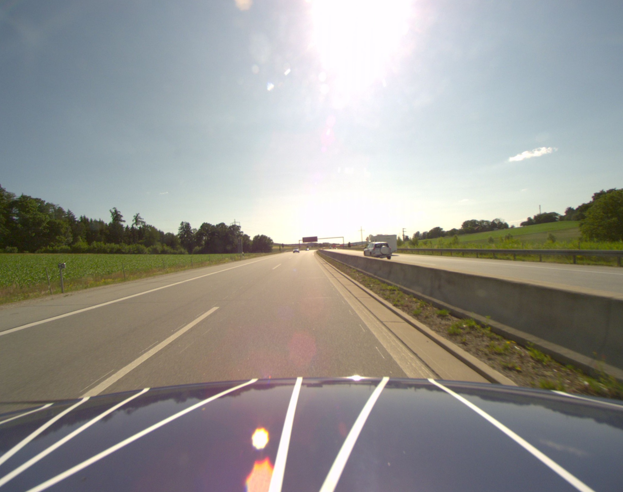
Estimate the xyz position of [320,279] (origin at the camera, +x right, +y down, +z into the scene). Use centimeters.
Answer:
(40, 165, 1267)

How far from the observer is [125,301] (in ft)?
27.2

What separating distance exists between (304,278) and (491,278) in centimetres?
799

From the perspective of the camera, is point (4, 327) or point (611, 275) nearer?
point (4, 327)

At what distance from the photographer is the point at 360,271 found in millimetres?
13956

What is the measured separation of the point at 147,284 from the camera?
1250 cm

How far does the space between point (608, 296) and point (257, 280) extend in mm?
11944

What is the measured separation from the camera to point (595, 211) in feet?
261

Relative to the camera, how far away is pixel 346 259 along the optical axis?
19610mm

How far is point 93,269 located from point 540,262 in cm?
4964

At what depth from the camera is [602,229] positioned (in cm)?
7750

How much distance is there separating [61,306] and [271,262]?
19.7 meters

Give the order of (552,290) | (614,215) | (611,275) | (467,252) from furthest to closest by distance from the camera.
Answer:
(614,215)
(467,252)
(611,275)
(552,290)

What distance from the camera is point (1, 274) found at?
1148 inches

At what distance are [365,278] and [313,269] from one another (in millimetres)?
6507

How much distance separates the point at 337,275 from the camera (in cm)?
1449

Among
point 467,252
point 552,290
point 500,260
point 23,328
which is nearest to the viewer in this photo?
point 23,328

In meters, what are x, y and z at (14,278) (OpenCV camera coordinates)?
(-30.02, 3.31, 24.23)

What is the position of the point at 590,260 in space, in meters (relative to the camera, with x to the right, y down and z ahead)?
(16.46, 0.84, 15.94)

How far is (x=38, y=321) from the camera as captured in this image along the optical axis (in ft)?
19.9

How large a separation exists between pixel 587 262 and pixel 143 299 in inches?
863
